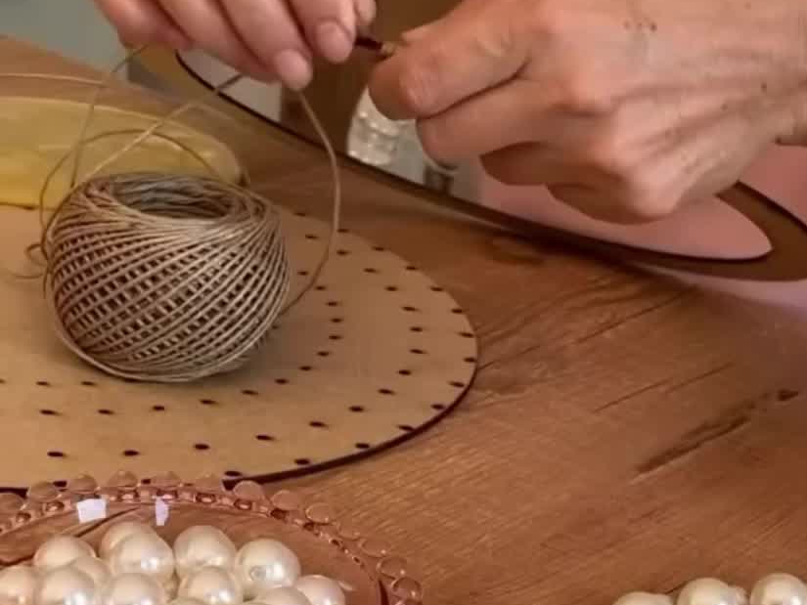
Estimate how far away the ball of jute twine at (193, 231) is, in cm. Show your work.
Edge pixels: (33, 244), (336, 244)
Actual size ≈ 9.6 cm
Size in pixels = 336 − 33 = 303 px
Focal length ≈ 1680 px
Distance from the camera = focal length × actual size / size in pixels = 1680 × 9.6 / 303 = 53.2 cm
